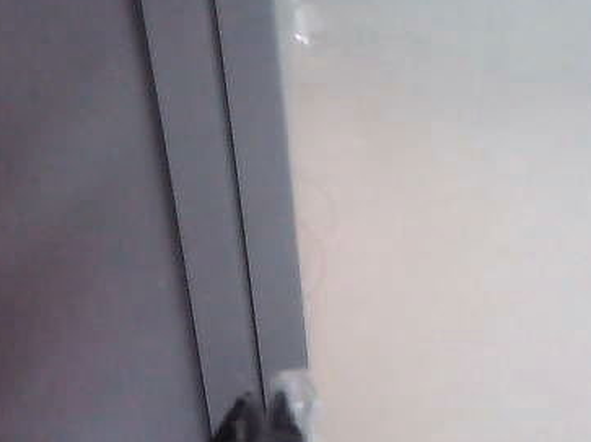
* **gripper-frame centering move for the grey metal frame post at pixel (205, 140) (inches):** left: 2.1 / down: 3.9
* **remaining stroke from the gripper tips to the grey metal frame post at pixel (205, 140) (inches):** 8.4
